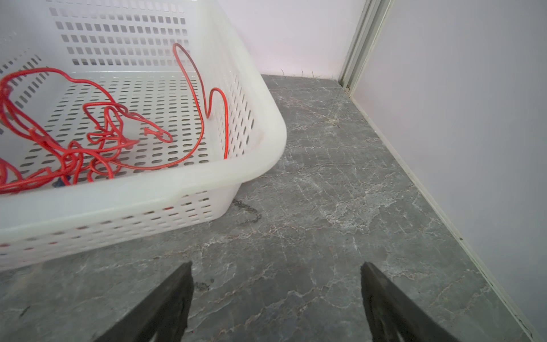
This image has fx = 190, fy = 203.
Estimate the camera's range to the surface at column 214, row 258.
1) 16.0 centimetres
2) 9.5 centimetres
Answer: 1
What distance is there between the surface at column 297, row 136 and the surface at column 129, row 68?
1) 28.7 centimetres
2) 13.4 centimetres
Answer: 1
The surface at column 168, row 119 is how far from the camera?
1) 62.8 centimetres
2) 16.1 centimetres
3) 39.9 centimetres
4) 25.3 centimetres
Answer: 4
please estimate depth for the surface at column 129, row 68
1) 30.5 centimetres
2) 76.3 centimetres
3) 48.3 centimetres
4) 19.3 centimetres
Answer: 1
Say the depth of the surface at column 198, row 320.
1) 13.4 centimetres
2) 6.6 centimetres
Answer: 1
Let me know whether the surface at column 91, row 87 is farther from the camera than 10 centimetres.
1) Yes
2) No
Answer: 1
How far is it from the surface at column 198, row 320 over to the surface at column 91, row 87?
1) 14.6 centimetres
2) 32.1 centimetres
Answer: 2
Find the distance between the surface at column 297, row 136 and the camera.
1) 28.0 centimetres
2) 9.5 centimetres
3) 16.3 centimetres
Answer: 1
